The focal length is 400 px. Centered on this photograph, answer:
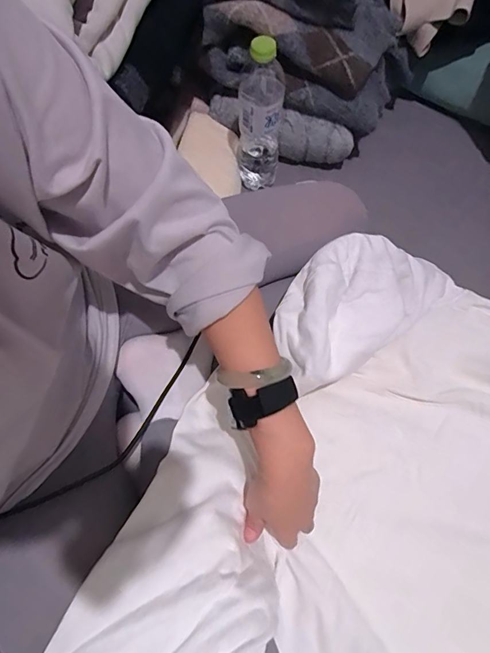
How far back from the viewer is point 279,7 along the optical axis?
552mm

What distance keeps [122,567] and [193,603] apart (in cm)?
6.6

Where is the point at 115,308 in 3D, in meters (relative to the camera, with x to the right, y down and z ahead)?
(-0.144, -0.019, 0.448)

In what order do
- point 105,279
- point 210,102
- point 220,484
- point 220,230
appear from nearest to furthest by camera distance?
point 220,230 → point 220,484 → point 105,279 → point 210,102

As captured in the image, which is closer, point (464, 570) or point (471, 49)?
point (464, 570)

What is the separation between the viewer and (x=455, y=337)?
566mm

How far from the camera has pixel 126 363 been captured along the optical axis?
0.466 meters

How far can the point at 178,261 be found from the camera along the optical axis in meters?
0.335

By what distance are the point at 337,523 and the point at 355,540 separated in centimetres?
2.7

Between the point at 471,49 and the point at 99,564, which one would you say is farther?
the point at 471,49

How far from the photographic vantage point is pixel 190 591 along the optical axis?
33.6cm

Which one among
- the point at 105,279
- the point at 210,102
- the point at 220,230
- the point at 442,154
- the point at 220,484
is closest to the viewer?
the point at 220,230

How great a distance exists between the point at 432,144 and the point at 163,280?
2.195 feet

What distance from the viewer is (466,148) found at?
752 mm

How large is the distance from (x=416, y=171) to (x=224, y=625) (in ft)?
2.516

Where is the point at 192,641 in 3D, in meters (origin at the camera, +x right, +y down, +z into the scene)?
(-0.041, 0.247, 0.317)

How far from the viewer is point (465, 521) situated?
1.603 ft

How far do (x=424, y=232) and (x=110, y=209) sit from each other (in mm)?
633

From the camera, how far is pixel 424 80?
0.773m

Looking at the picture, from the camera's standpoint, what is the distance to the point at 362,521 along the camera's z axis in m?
0.486

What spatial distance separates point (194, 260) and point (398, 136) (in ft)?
2.096

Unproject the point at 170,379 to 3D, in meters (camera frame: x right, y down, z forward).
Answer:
(-0.087, 0.062, 0.470)
